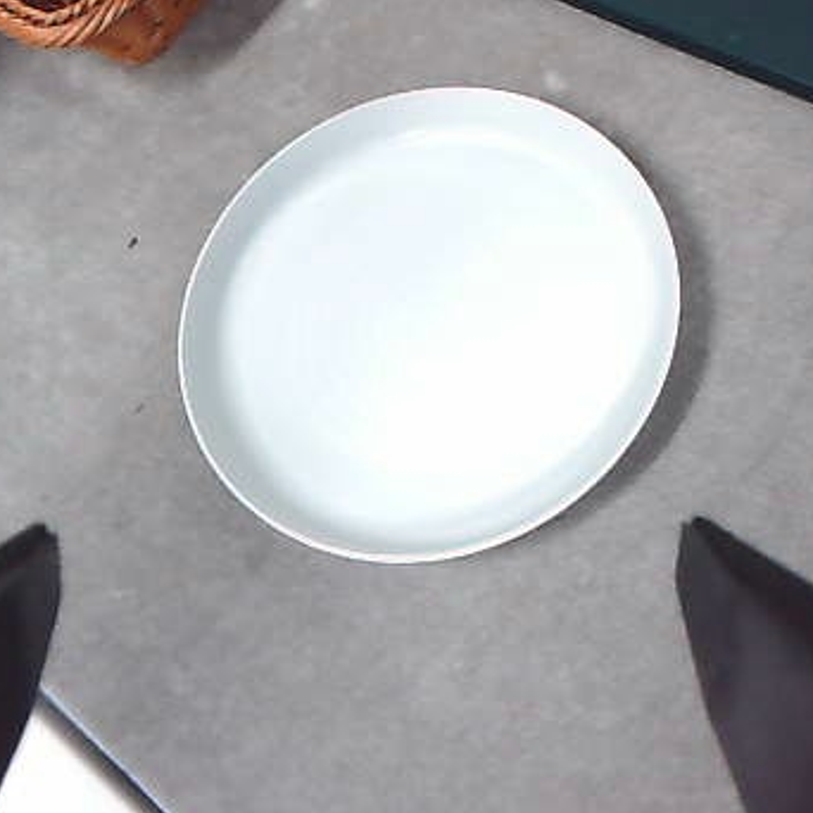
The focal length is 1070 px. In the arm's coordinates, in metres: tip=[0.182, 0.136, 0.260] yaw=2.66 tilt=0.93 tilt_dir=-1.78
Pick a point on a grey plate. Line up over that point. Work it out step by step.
Grey plate: pixel (433, 317)
Where the gripper would land: (633, 775)
Offset right in the picture: about -0.053 m
Offset up in the picture: about 0.156 m
Picture right, in the arm's axes = (cos(yaw), sin(yaw)) = (cos(2.66), sin(2.66)) = (-0.886, 0.463)
Picture up, in the arm's axes = (-sin(yaw), cos(yaw)) = (-0.463, -0.886)
Move = offset right * picture right + offset up * picture up = -0.053 * (-0.886, 0.463) + 0.156 * (-0.463, -0.886) = (-0.025, -0.163) m
Target = tip + move = (0.182, 0.136) + (-0.025, -0.163) = (0.157, -0.027) m
Length of the move = sqrt((-0.025)^2 + (-0.163)^2) = 0.165 m
Lined up before the move (within 0.02 m)? 0.165 >= 0.02, so no
